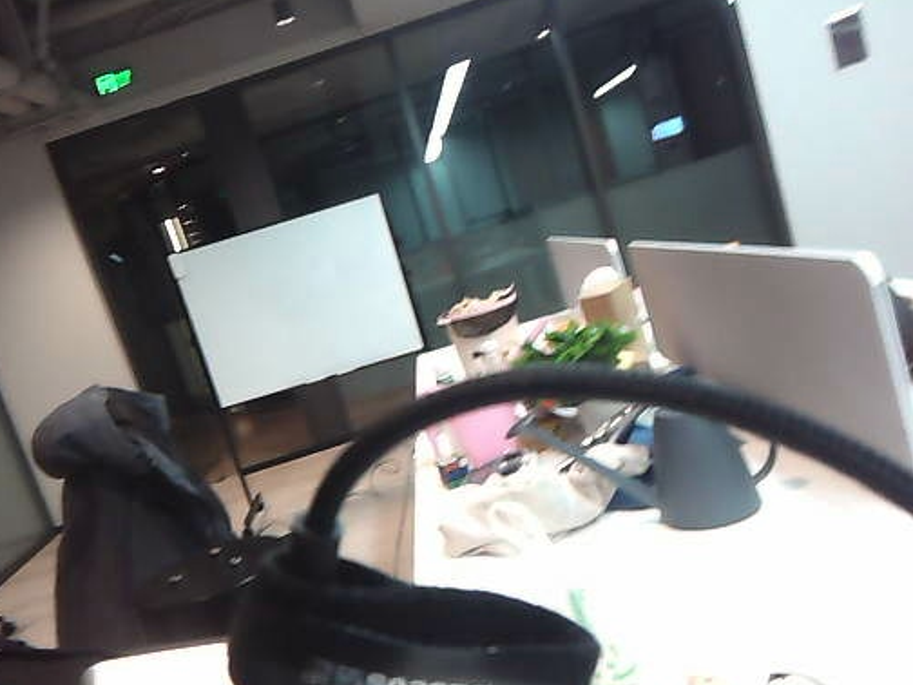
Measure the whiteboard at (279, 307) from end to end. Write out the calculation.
True size ≈ 118.8 cm
Opposite edges: (196, 332), (400, 271)
Apparent size = √((400 − 196)² + (332 − 271)²) = 213 px
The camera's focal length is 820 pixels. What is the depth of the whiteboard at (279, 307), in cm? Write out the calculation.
Distance from the camera = focal length × true size ÷ apparent size = 820 × 118.8 ÷ 213 = 457.4 cm
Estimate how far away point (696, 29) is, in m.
4.94
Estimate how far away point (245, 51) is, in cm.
545.7
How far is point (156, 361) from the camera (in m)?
5.75
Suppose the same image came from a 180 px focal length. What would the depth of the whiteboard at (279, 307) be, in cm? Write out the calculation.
Distance from the camera = focal length × true size ÷ apparent size = 180 × 118.8 ÷ 213 = 100.4 cm
